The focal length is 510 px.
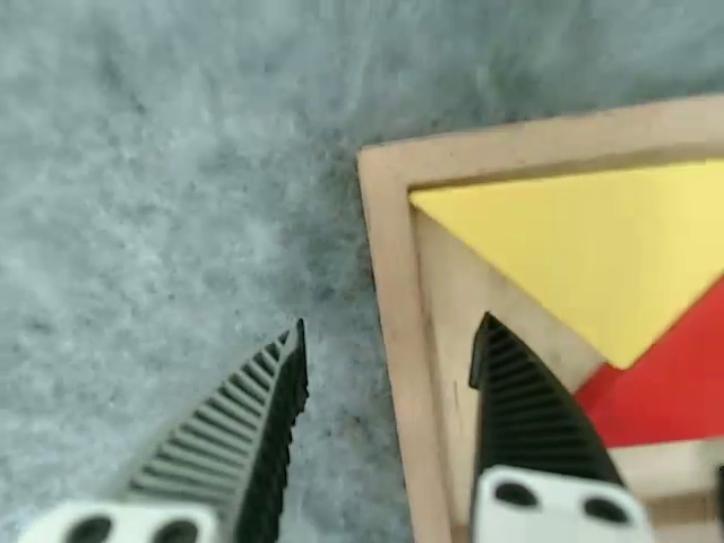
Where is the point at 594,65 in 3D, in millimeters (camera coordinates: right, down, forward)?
(56, -50, 122)

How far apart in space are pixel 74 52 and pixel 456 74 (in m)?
0.087

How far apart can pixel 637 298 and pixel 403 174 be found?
6.3 centimetres

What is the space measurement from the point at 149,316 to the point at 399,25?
92mm

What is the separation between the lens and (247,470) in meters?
0.082

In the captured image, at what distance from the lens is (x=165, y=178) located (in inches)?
4.78

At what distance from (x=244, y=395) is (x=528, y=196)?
0.076 meters

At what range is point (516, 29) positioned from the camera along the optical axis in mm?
119

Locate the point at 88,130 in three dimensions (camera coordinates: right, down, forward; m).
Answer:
(-0.062, -0.033, 0.118)

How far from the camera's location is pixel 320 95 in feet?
0.392

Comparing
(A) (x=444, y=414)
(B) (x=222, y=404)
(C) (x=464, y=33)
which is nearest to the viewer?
(B) (x=222, y=404)

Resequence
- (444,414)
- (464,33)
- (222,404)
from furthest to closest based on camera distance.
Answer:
(444,414) → (464,33) → (222,404)

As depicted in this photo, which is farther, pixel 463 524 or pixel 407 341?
pixel 463 524

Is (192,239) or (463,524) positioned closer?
(192,239)

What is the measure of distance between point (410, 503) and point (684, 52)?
132 millimetres

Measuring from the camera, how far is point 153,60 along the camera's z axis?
11.6cm

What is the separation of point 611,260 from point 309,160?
75 millimetres

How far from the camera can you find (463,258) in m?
0.129

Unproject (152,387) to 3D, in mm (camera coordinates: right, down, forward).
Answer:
(-54, 30, 134)

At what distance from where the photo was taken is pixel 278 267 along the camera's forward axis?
0.128 meters

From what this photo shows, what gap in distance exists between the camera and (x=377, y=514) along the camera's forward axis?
0.148 meters

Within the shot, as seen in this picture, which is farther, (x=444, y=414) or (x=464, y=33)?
(x=444, y=414)

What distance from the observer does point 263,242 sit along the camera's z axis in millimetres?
126
